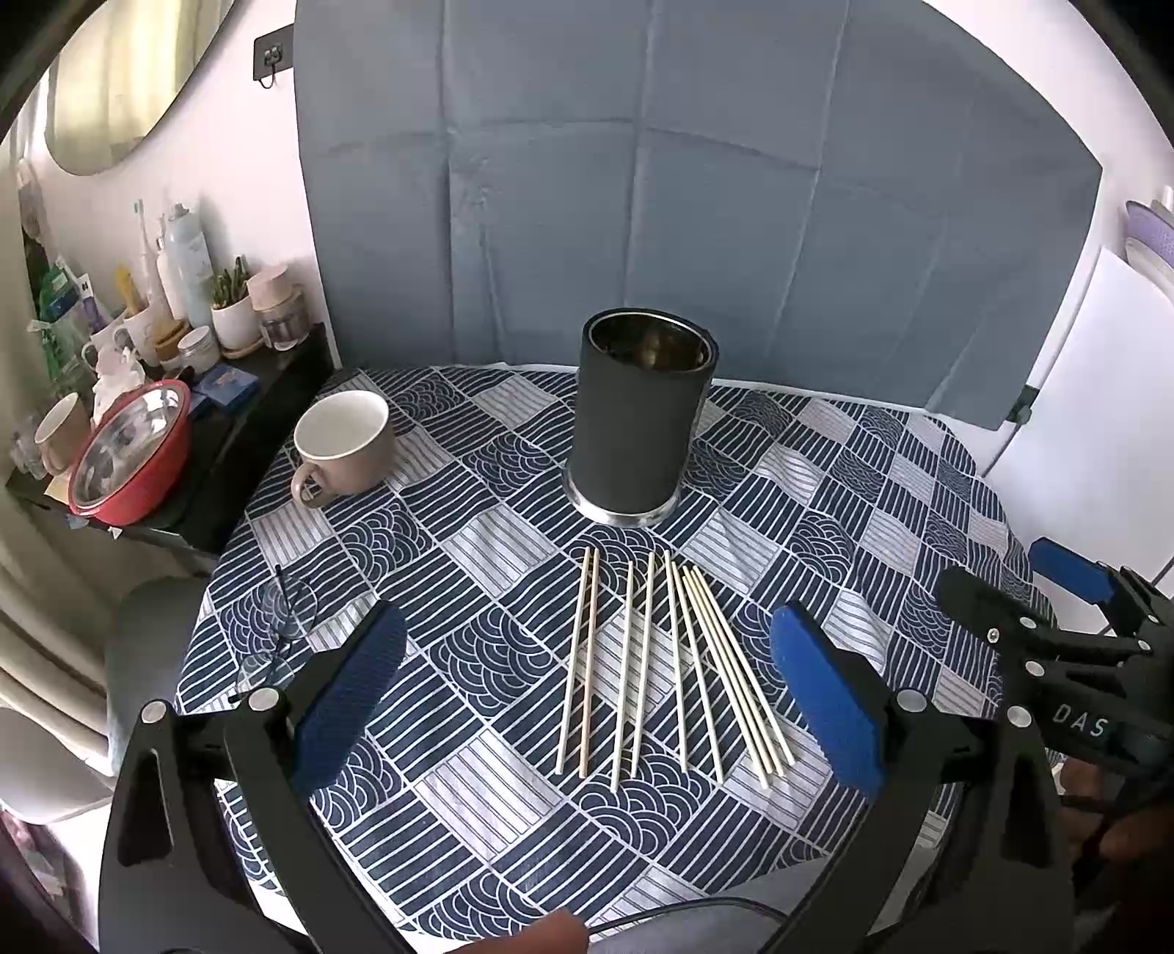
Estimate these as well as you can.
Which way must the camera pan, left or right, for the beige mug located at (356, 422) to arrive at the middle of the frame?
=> Left.
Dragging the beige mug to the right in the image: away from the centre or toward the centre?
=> Toward the centre.
